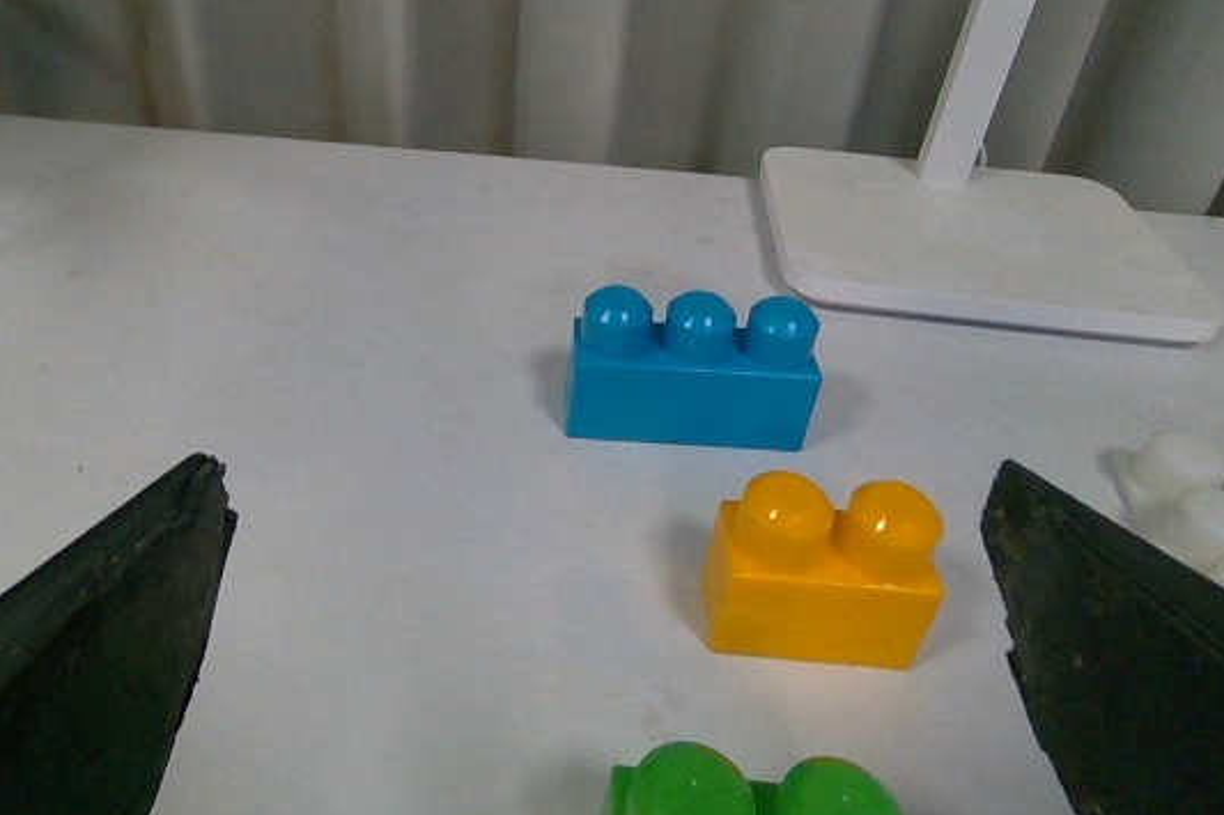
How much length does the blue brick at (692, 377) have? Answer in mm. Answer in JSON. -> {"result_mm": 97}
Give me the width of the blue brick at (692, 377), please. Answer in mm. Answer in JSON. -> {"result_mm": 63}
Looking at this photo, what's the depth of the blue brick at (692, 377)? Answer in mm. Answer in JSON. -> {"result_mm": 352}
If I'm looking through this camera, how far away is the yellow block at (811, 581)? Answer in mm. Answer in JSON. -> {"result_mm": 268}
